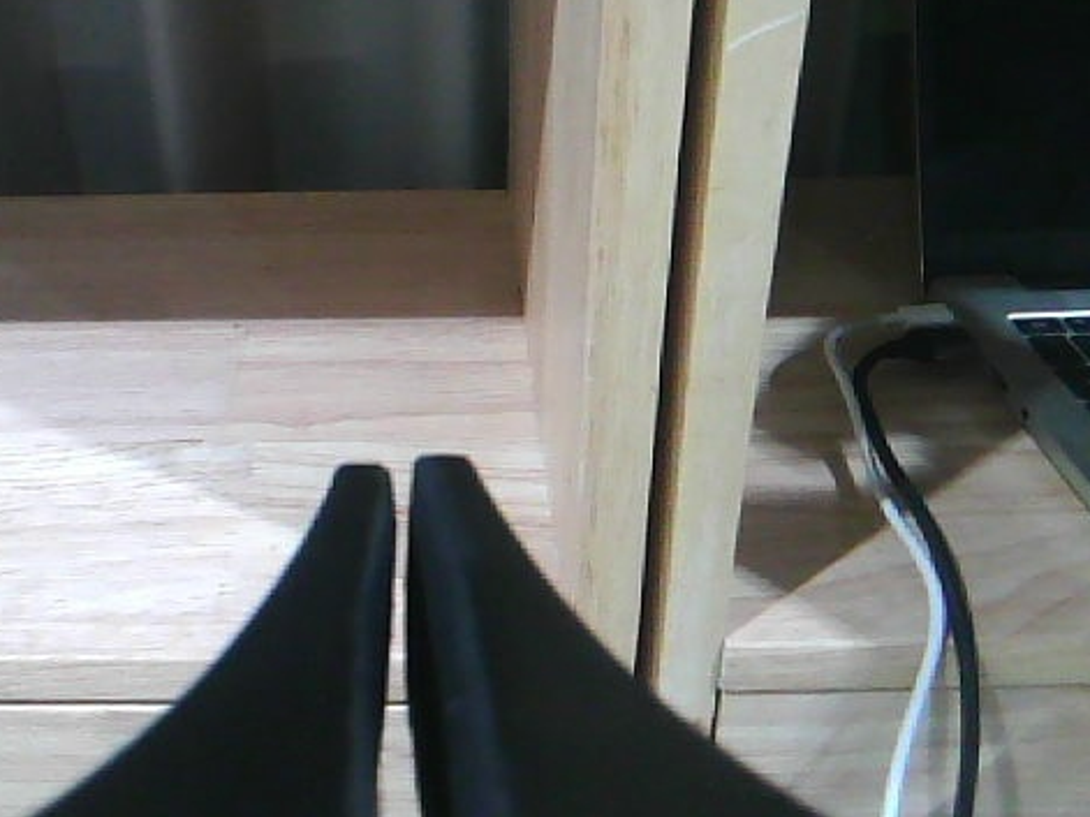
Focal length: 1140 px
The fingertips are 0.152 meters off the table.
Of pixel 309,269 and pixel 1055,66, pixel 1055,66 is higher.
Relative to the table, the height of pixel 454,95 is 0.025 meters.
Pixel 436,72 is 0.038 meters above the table.
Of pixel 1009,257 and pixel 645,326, pixel 645,326 is higher.
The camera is 0.233 meters above the table.
